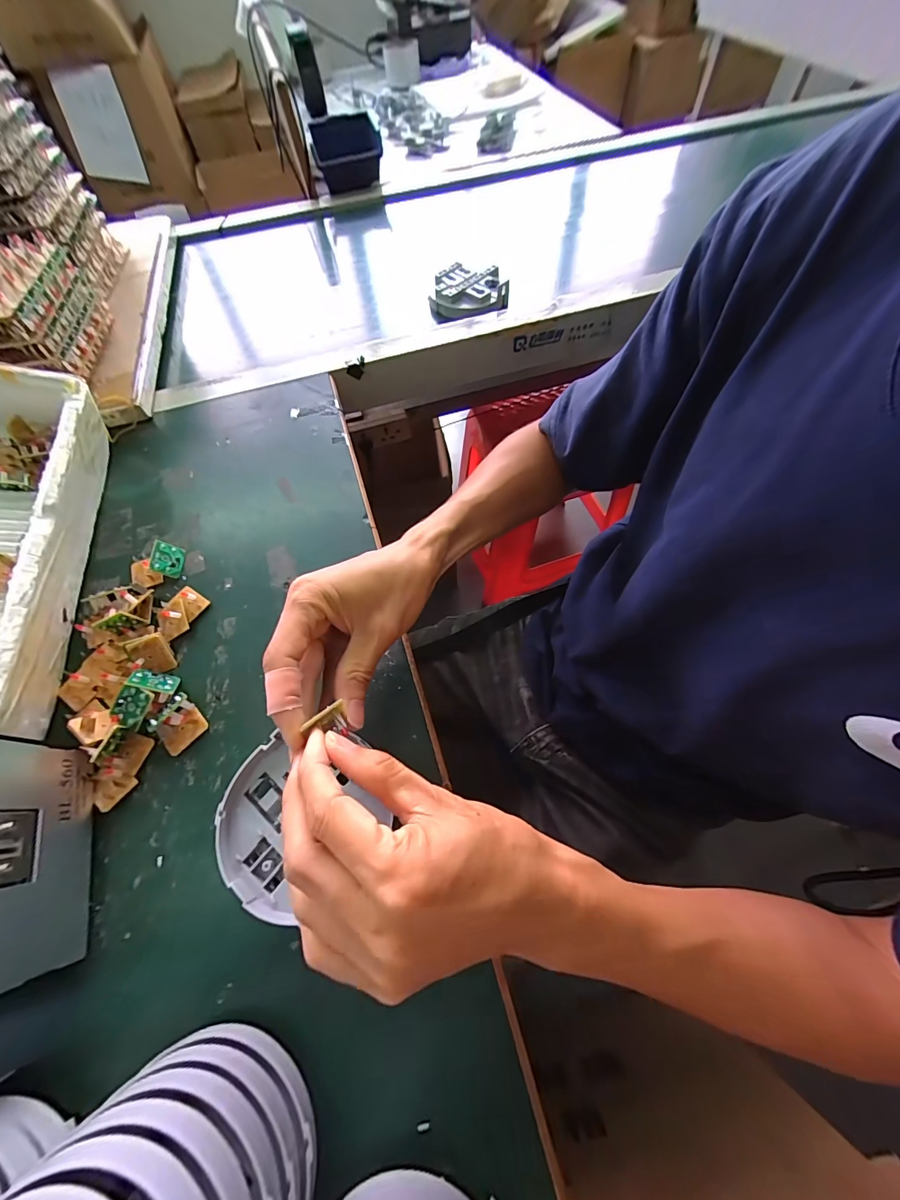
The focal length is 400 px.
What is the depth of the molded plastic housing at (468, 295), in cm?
53.0
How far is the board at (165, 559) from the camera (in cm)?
35.0
